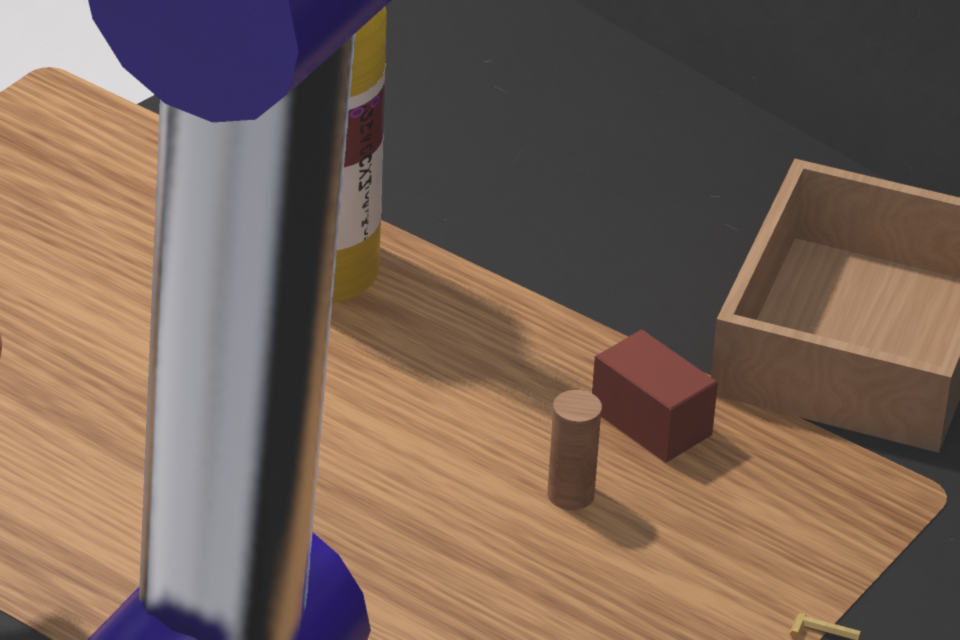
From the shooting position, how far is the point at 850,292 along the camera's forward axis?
7.103 ft

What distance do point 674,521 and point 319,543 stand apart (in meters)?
0.315

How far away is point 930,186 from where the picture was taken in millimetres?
2393

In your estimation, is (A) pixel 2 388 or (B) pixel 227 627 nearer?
(B) pixel 227 627

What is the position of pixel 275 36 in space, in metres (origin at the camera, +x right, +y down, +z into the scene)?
(-0.082, -0.113, 1.416)

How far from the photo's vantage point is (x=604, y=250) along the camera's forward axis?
7.200 feet

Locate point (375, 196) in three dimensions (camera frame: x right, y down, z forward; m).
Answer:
(-0.062, -0.074, 2.117)

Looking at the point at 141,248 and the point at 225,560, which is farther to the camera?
the point at 141,248

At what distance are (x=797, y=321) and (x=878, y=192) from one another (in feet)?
0.316

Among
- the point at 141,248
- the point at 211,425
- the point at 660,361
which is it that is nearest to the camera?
the point at 211,425

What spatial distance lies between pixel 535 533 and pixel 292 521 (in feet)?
1.173

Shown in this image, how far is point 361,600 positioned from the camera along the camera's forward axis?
1758 millimetres

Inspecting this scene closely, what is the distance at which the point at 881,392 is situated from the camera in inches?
80.50

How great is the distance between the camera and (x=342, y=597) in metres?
1.747

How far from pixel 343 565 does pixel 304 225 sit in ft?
0.903

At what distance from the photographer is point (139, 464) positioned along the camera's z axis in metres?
2.022

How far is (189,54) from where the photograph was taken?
1.447 meters

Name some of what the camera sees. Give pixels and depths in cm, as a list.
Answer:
- cylinder (574, 449): 197.7 cm
- block (654, 395): 202.2 cm
